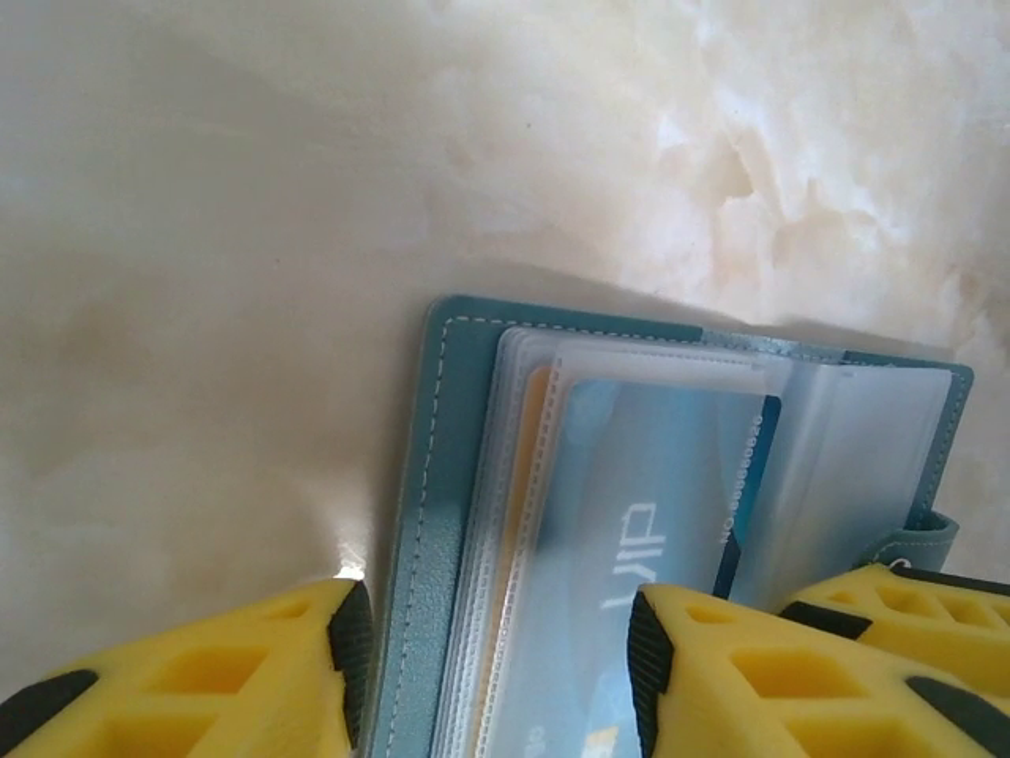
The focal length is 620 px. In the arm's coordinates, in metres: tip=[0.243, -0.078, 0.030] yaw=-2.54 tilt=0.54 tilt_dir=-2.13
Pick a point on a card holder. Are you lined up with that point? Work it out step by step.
Card holder: at (434, 474)
Spot straight below the gripper: (464, 572)
Offset right in the image ≈ -0.004 m
Offset up in the image ≈ 0.019 m
Image right, in the arm's axes = (cos(yaw), sin(yaw)) = (cos(-2.54), sin(-2.54)) = (-0.824, -0.566)
Image up, in the arm's axes = (-sin(yaw), cos(yaw)) = (0.566, -0.824)
Move = offset right × image right + offset up × image up = -0.004 × (-0.824, -0.566) + 0.019 × (0.566, -0.824) = (0.014, -0.013) m
Target = tip + move = (0.243, -0.078) + (0.014, -0.013) = (0.257, -0.091) m
Distance to move = √(0.014² + (-0.013)²) = 0.019 m
Lined up (within 0.02 m)? 0.019 < 0.02, so yes
